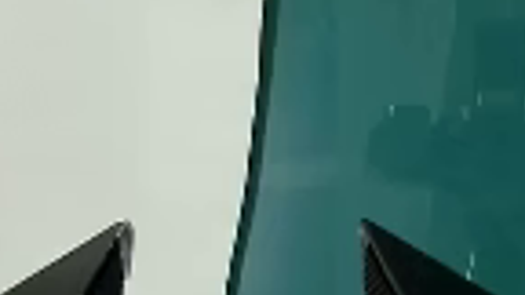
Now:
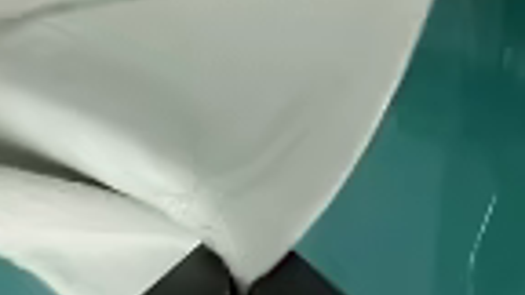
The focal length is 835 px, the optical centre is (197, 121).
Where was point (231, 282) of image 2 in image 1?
on the gripper
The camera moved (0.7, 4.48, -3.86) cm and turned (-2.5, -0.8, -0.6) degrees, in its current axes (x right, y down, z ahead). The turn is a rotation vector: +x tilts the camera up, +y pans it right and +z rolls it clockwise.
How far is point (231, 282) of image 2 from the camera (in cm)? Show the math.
Match in image 1: it moves with the camera, so can't triangulate
Depth ~ 13.6 cm
